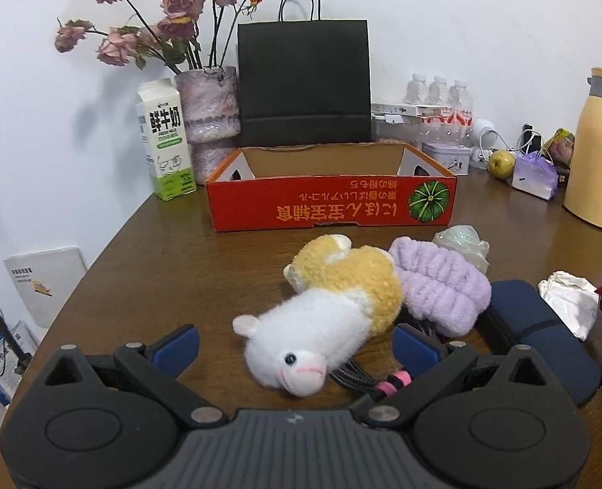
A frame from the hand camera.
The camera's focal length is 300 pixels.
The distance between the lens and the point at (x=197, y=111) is 50.5cm.
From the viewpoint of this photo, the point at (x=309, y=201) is 37.1cm away.
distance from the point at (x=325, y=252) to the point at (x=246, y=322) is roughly 8.0cm
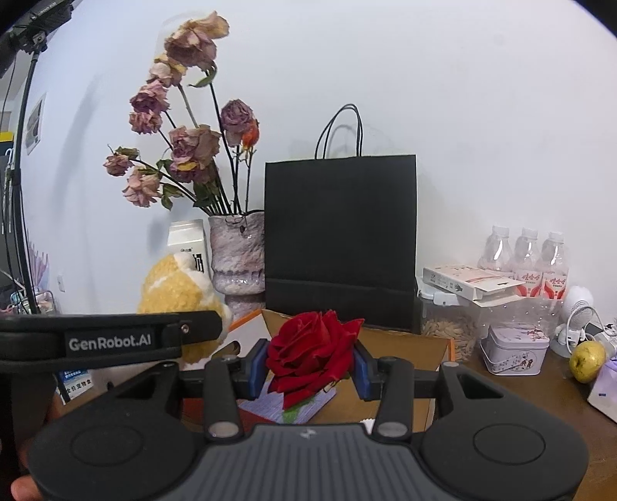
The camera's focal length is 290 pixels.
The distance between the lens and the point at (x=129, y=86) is 63.5cm.
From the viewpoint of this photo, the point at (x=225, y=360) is 9.6cm away.
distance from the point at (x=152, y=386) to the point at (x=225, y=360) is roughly 2.8cm
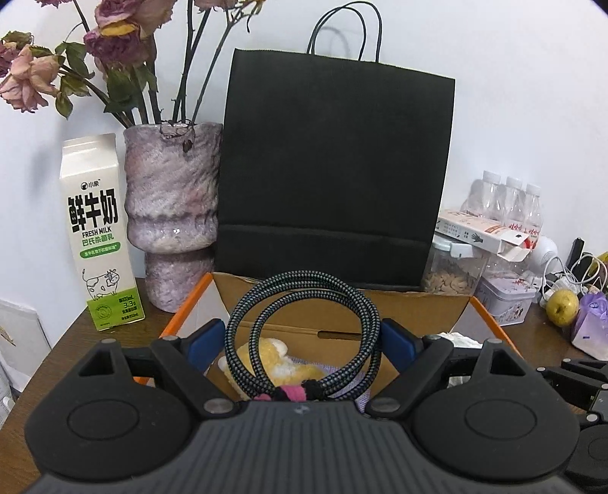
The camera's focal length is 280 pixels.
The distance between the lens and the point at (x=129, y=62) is 17.6cm.
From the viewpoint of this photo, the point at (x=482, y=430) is 4.3cm away.
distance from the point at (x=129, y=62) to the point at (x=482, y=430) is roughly 31.6cm
